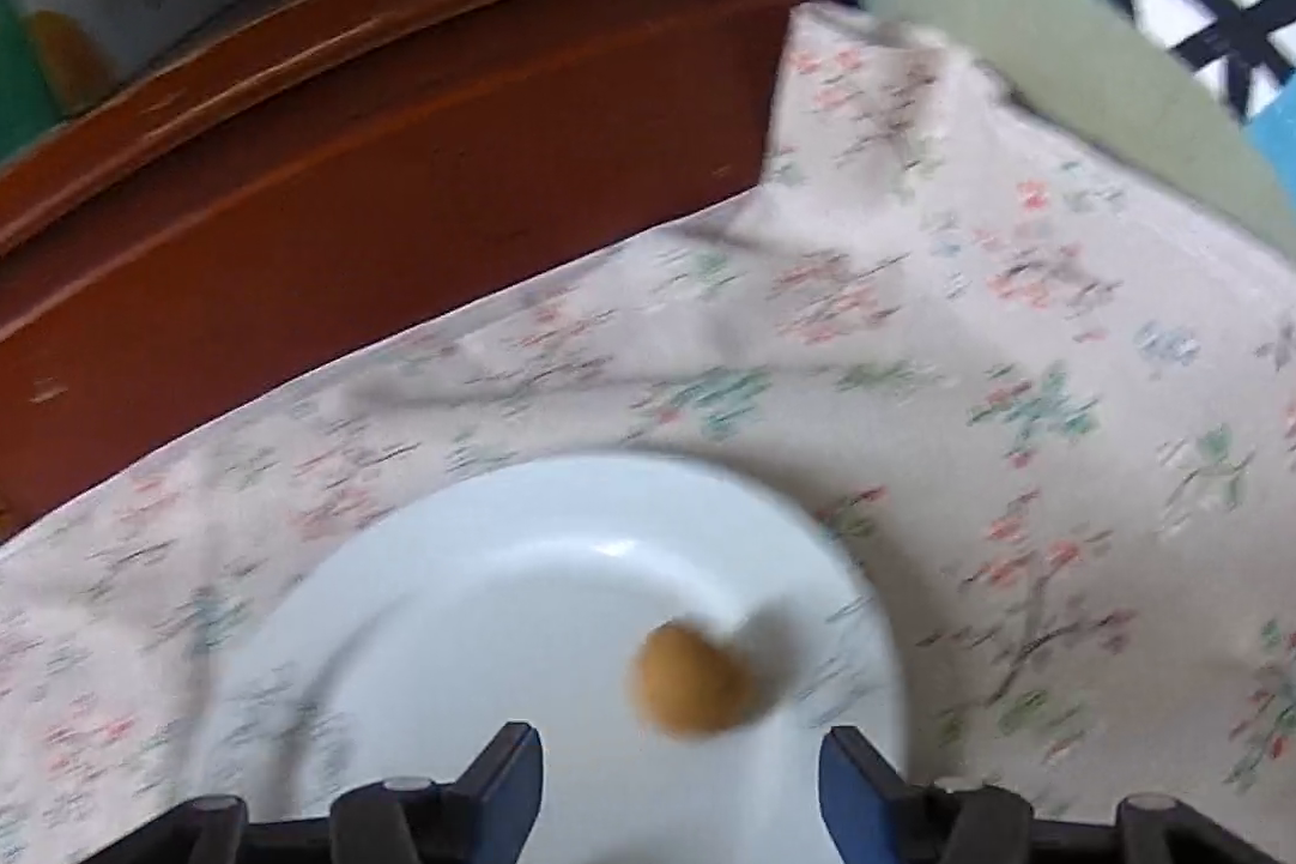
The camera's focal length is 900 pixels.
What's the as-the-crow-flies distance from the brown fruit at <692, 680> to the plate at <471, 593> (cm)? Around 9.3cm.
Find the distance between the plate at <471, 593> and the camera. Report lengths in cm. Close to 27.2cm.
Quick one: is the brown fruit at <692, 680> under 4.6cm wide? yes
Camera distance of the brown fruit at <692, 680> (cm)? The depth is 21.0cm.
